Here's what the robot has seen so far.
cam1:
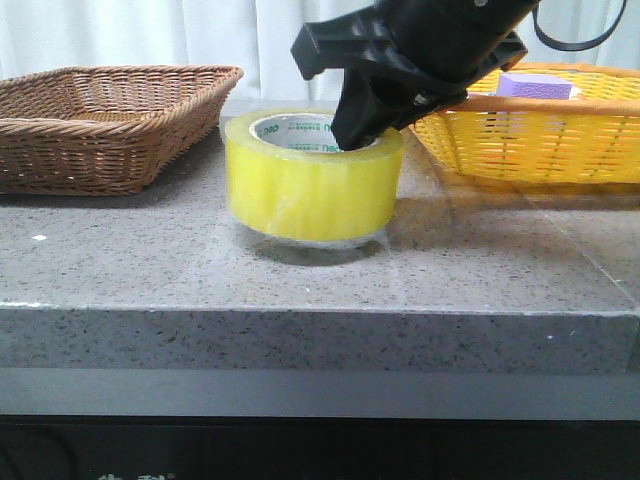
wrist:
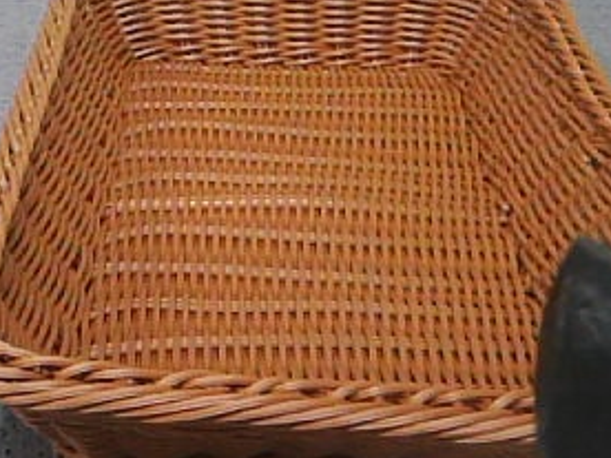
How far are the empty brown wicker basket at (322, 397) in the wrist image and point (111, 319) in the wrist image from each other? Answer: roughly 128 mm
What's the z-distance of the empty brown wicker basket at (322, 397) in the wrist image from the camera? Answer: roughly 296 mm
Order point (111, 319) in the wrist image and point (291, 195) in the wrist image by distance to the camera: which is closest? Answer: point (111, 319) in the wrist image
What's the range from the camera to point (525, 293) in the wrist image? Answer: roughly 433 mm
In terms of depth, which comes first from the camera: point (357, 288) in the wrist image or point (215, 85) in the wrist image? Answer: point (357, 288) in the wrist image
